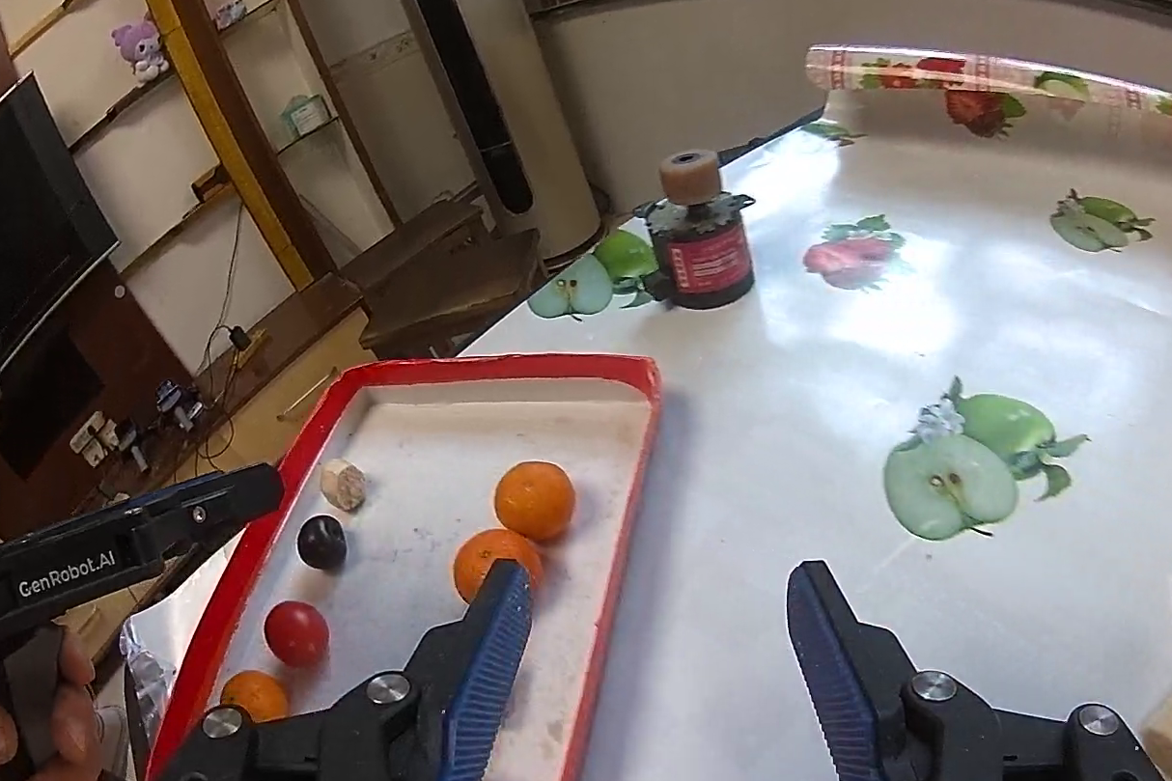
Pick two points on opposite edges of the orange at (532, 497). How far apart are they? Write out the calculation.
True size ≈ 3.4 cm
Endpoints: (497, 486), (572, 511)
Size in pixels = √((572 - 497)² + (511 - 486)²) = 79 px
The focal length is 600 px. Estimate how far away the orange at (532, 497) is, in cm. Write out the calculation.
Distance = focal length × true size / size in pixels = 600 × 3.4 / 79 = 25.8 cm
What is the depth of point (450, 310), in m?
1.066
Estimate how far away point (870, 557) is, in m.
0.220
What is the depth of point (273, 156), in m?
1.475
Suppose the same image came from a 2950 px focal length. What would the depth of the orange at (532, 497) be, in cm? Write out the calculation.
Distance = focal length × true size / size in pixels = 2950 × 3.4 / 79 = 127.0 cm
